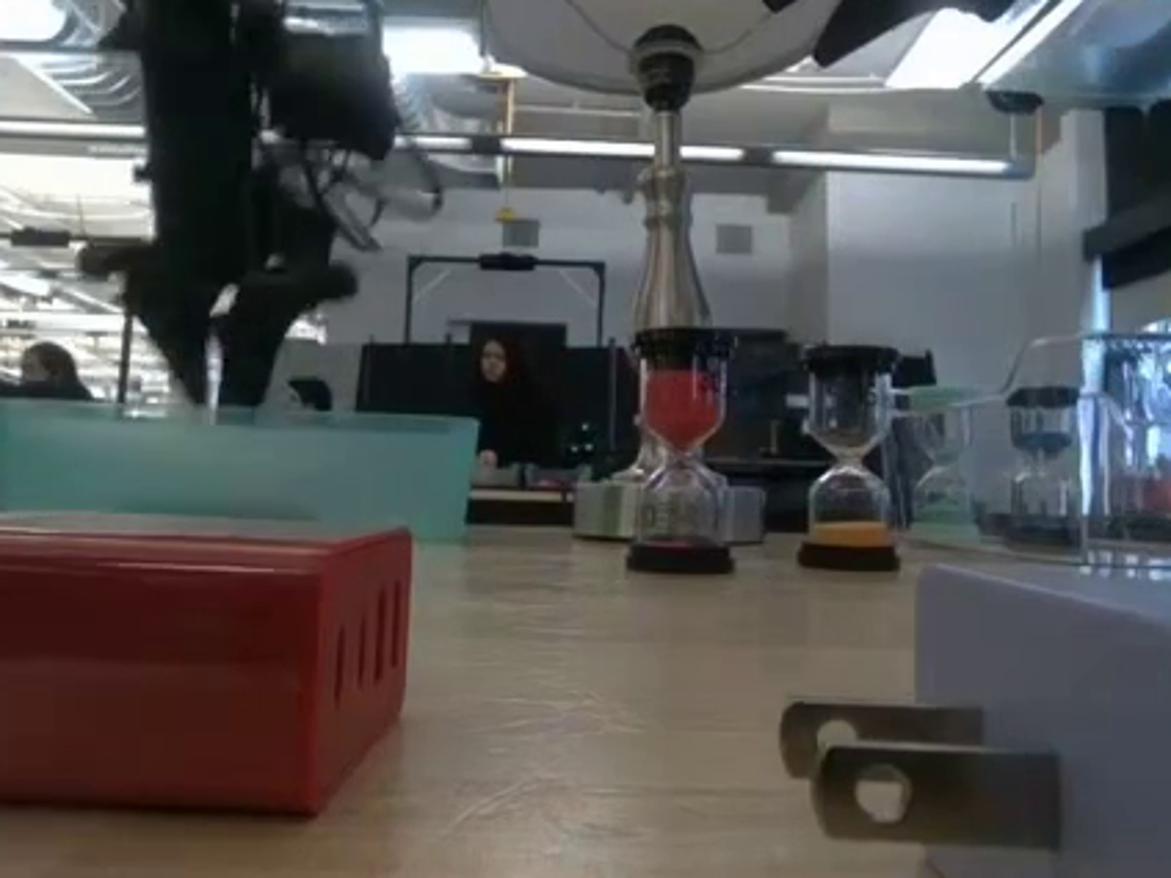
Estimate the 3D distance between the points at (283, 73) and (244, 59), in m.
0.021
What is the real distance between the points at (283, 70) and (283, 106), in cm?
1.9
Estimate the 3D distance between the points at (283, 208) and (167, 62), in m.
0.096
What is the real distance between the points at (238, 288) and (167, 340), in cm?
9.5
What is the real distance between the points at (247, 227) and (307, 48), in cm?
10.6
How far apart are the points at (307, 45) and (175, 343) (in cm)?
19.1
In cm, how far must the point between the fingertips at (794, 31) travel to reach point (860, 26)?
4.2
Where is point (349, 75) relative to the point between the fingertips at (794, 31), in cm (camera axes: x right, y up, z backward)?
-23.6, -0.2, -5.8
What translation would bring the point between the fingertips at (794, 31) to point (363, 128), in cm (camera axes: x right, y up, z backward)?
-23.2, -2.7, -7.1
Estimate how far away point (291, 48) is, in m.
0.501
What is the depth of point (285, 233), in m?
0.531
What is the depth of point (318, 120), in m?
0.507
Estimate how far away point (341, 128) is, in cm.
51.5
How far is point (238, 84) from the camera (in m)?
0.487
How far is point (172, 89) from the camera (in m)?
0.472
